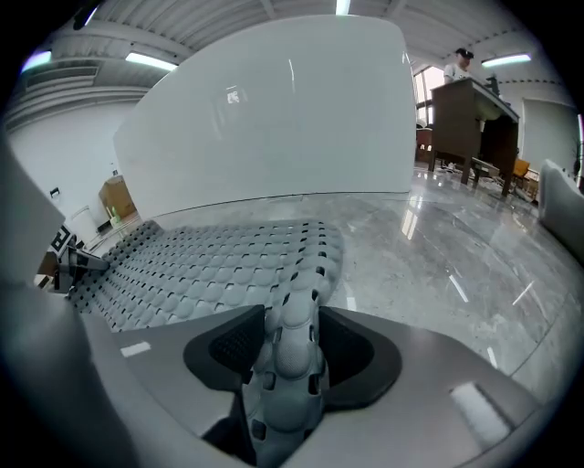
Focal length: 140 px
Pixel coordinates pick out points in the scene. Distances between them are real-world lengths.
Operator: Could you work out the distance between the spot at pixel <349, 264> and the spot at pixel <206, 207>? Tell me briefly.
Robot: Somewhere around 49.1 centimetres.
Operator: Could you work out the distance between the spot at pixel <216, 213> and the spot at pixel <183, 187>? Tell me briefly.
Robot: Somewhere around 23.9 centimetres.
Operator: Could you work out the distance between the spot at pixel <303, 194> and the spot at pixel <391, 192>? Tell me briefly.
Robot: Somewhere around 26.9 centimetres.
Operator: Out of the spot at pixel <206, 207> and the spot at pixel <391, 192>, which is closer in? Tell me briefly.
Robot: The spot at pixel <391, 192>, I think.
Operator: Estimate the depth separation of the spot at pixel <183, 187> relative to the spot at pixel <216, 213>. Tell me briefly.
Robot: 6.4 centimetres behind.
